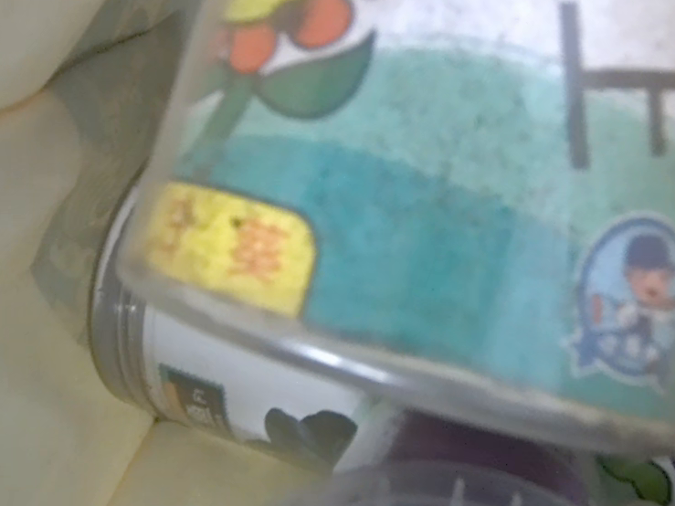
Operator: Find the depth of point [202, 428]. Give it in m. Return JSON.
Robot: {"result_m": 0.167}
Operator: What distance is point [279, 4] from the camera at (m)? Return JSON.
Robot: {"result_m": 0.068}
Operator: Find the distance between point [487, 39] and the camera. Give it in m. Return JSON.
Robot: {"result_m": 0.058}
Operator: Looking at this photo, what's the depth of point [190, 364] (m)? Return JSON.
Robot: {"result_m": 0.158}
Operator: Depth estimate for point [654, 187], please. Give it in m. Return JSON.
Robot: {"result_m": 0.058}
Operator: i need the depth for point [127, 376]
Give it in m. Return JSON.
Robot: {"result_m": 0.169}
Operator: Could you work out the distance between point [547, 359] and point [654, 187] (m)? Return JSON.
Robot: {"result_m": 0.020}
